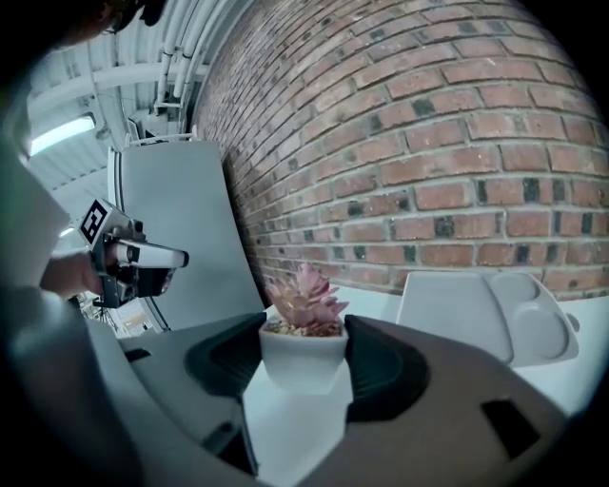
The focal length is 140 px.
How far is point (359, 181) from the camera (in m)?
0.305
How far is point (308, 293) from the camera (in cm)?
8.5
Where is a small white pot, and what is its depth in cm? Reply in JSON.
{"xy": [301, 364], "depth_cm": 7.0}
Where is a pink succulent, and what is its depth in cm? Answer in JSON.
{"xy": [305, 301], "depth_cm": 7.9}
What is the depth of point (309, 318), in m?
0.076
